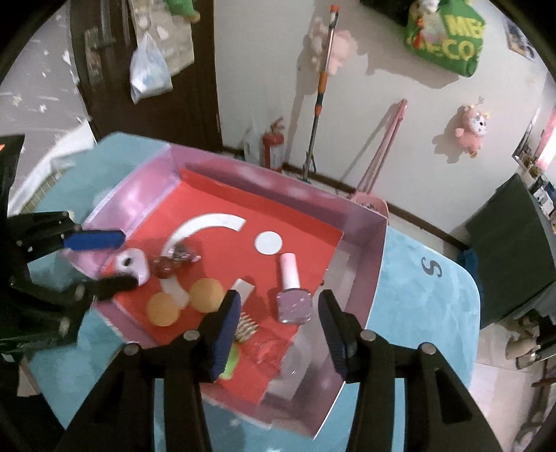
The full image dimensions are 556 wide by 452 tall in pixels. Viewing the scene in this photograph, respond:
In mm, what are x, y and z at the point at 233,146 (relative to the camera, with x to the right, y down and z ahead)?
(-325, -687, 1420)

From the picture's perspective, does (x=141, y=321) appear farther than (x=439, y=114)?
No

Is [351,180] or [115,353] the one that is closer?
[115,353]

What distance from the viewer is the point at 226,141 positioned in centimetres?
140.2

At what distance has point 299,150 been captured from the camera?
1228 mm

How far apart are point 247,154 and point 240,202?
1.17 metres

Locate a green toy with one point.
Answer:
[231,361]

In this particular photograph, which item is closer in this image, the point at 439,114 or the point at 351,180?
the point at 439,114

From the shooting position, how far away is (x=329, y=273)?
245mm

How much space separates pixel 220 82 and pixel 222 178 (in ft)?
3.93

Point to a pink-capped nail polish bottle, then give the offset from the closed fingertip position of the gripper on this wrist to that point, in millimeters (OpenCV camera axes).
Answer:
(291, 295), offset (12, 17, 78)

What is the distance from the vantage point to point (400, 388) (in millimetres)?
170

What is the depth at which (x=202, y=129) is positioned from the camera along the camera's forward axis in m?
1.16

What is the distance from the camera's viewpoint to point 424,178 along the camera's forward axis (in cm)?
96.5

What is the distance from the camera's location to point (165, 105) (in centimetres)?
80.0

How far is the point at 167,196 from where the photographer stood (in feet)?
0.97

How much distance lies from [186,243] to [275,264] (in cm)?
11.7

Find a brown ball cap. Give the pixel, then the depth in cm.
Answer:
(177, 256), 21.9 cm

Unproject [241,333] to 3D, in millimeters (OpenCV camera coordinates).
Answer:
(-34, 85, 181)

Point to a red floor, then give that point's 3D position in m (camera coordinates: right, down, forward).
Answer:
(312, 243), at (0.042, 0.003, 0.257)

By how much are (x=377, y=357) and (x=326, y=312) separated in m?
0.04
